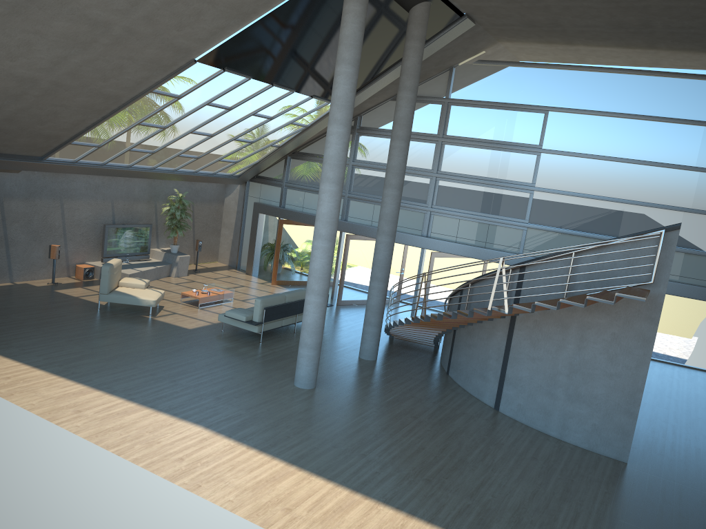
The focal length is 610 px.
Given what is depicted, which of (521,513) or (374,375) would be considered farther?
(374,375)

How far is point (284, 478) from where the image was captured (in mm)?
7332

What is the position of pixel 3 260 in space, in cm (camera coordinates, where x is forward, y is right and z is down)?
(1407, -804, -10)

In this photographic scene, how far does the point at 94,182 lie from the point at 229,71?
6.19 meters

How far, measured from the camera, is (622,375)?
9073 mm

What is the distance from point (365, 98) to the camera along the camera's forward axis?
15.2m

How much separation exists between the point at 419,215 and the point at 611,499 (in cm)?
913

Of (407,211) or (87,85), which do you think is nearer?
(87,85)

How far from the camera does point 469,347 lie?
11.3 metres

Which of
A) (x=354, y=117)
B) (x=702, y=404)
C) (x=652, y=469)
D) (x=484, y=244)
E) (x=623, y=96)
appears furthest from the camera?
(x=354, y=117)

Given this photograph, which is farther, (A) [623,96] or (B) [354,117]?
(B) [354,117]

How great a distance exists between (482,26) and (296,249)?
8291 millimetres

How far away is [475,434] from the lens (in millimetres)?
9416

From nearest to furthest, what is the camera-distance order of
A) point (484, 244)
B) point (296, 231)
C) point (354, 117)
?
point (484, 244)
point (354, 117)
point (296, 231)

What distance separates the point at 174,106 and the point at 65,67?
279cm

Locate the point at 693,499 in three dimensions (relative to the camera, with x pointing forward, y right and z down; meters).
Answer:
(8.29, 4.61, 3.18)

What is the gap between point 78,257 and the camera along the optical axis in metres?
15.8

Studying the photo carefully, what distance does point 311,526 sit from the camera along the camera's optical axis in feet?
21.1

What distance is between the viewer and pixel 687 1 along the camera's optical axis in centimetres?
981

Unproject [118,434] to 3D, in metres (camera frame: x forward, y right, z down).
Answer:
(7.84, -3.00, 2.18)

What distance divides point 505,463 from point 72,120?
391 inches

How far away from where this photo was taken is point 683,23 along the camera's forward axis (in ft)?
36.0

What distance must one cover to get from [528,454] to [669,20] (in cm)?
805
